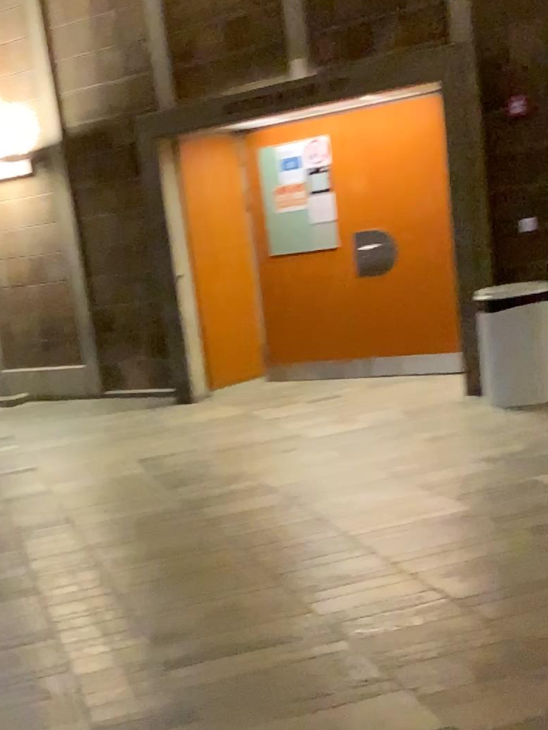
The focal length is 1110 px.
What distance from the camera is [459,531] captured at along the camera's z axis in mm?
4590

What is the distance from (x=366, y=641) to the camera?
3592mm

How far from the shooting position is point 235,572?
14.4 feet

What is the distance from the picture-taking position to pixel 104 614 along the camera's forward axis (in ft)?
13.4
